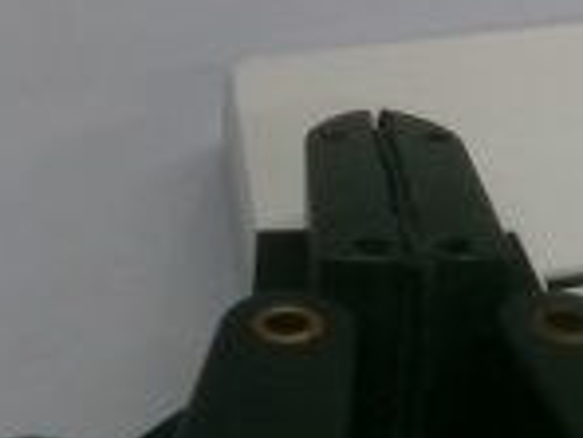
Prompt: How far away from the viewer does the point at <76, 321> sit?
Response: 13.8 centimetres

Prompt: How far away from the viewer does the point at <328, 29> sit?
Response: 16.4 centimetres

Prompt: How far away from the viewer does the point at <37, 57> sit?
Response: 15.8 centimetres

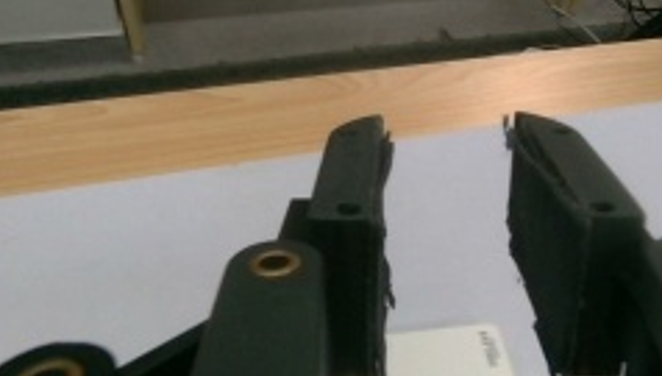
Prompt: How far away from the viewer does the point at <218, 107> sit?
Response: 40.5 centimetres

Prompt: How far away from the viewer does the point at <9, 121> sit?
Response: 38.9 centimetres

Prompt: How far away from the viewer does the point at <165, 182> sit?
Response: 32.9 centimetres

